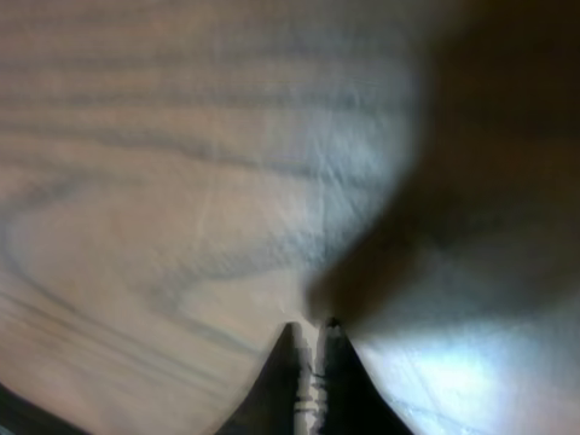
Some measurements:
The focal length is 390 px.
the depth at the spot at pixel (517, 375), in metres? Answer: 0.079 metres
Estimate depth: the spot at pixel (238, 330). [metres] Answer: 0.118 metres
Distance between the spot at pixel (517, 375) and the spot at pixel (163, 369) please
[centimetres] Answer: 12.8 centimetres
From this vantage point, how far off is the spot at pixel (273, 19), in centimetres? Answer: 6.6 centimetres
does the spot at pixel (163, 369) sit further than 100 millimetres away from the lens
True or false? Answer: True
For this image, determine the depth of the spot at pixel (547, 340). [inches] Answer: 2.8 inches
